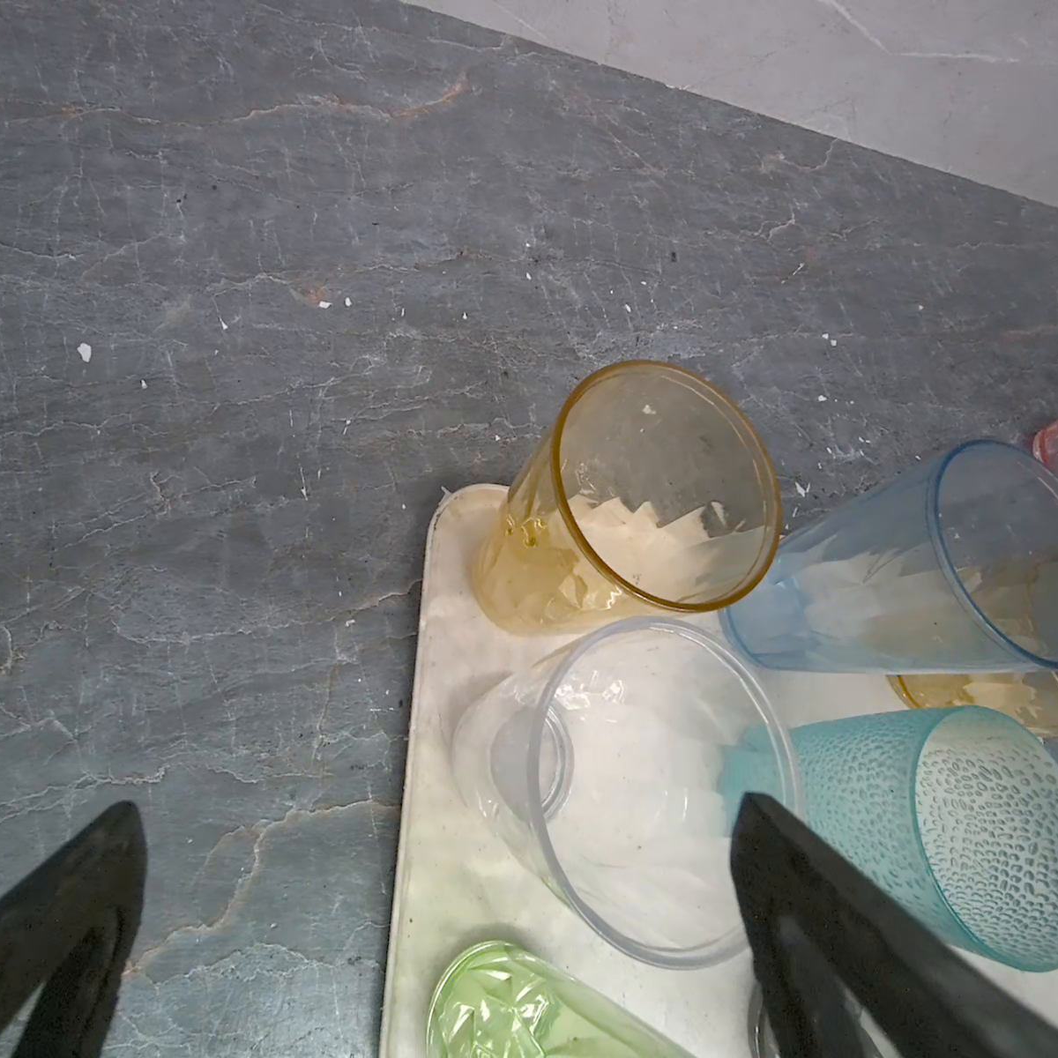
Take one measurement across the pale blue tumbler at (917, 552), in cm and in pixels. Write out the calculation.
Actual size ~ 7.8 cm
Edge pixels: (915, 469), (921, 672)
Size in the image = sqrt((921 - 915)**2 + (672 - 469)**2) = 203 px
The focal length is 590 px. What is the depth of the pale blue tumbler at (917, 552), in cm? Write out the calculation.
Depth = focal length * actual size / size in the image = 590 * 7.8 / 203 = 22.7 cm
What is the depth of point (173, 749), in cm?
26.4
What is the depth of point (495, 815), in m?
0.265
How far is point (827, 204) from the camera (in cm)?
49.4
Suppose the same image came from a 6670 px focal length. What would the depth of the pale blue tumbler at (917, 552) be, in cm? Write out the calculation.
Depth = focal length * actual size / size in the image = 6670 * 7.8 / 203 = 256.3 cm
